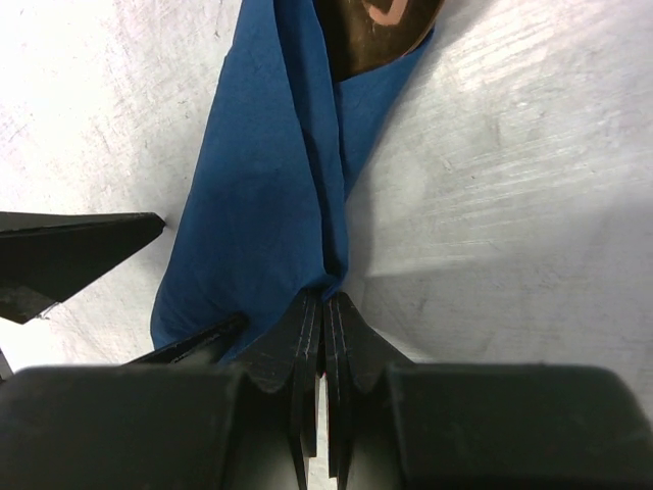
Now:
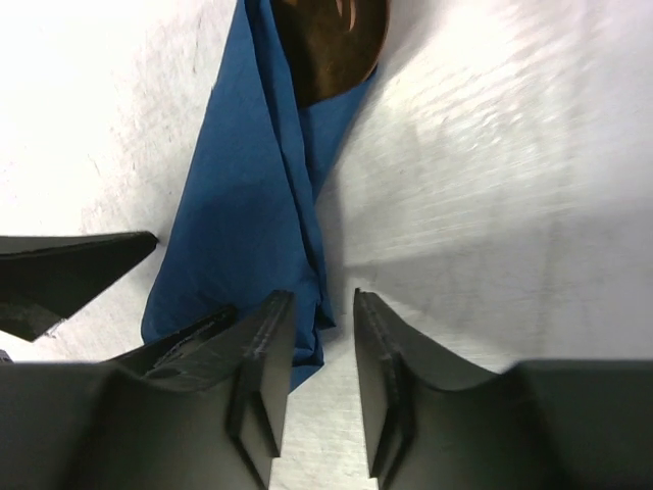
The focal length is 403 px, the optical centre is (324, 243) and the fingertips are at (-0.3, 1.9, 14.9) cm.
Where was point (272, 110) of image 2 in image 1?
[295, 82]
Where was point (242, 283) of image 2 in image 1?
[252, 288]
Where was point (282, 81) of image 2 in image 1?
[313, 47]
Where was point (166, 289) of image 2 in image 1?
[174, 287]
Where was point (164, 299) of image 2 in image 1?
[172, 299]
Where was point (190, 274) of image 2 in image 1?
[197, 274]
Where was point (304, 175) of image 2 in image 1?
[336, 164]
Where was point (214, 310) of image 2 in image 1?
[223, 318]
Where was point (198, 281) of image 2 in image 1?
[206, 283]
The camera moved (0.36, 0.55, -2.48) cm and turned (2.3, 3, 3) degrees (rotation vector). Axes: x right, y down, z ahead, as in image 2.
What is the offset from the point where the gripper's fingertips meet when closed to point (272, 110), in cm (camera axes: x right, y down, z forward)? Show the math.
Same point in image 1: (295, 82)
Lens distortion: small
Corrected for the turn = (295, 82) rotated by (-2.3, -3, -3) degrees = (266, 102)
Parallax in y = 102 - 110 = -8 px, too small to triangulate
Depth ≈ 14.7 cm
Right of the camera = (x - centre x) * depth / focal length = (272 - 324) * 14.7 / 403 = -1.9 cm
Down from the camera = (y - centre y) * depth / focal length = (110 - 243) * 14.7 / 403 = -4.9 cm
Offset = (right, down, depth) - fingertips = (-1.9, -4.9, 14.7) - (-0.3, 1.9, 14.9) = (-1.6, -6.8, -0.2) cm
Between the fingers? no
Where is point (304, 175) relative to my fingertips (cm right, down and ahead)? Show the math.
Same point in image 1: (336, 164)
Lens distortion: small
Corrected for the turn = (336, 164) rotated by (-2.3, -3, -3) degrees = (311, 181)
Parallax in x = 311 - 304 = 7 px, too small to triangulate
Depth ≈ 15.0 cm
Right of the camera = (x - centre x) * depth / focal length = (304 - 324) * 15.0 / 403 = -0.7 cm
Down from the camera = (y - centre y) * depth / focal length = (175 - 243) * 15.0 / 403 = -2.5 cm
Offset = (right, down, depth) - fingertips = (-0.7, -2.5, 15.0) - (-0.3, 1.9, 14.9) = (-0.4, -4.4, 0.1) cm
Between the fingers? no
